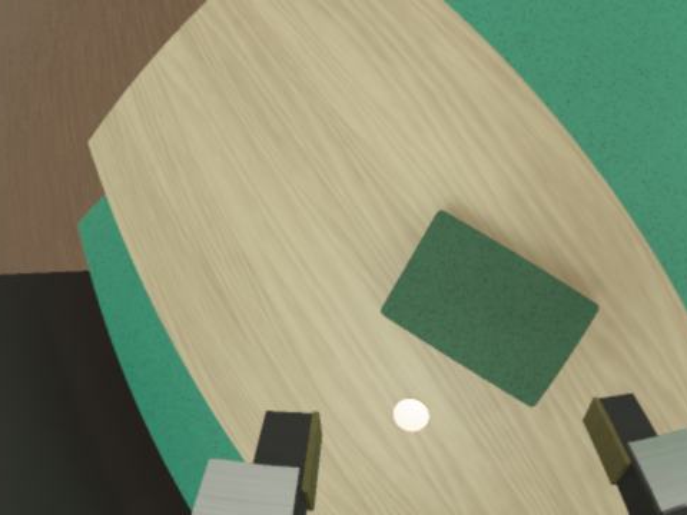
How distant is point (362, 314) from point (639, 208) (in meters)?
0.202

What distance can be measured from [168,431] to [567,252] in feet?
1.261

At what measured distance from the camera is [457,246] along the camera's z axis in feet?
0.767

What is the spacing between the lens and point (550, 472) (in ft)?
0.769

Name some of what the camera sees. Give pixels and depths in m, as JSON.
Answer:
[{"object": "sponge", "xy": [488, 308], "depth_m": 0.227}, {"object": "coin", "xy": [411, 414], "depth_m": 0.269}]

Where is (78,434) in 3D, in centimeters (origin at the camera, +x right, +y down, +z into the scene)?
(-34.8, 22.6, 42.1)

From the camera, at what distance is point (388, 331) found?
276mm

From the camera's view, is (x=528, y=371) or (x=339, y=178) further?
(x=339, y=178)

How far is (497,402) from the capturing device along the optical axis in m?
0.249

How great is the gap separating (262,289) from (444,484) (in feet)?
0.660

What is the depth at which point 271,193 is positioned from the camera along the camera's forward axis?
308 millimetres

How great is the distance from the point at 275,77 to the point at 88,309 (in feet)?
1.494

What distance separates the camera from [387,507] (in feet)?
0.912

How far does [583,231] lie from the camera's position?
229 millimetres

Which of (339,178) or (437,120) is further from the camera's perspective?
(339,178)

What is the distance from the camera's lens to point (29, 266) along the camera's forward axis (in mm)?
1907

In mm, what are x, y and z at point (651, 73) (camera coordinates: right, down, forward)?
(211, -129, 206)
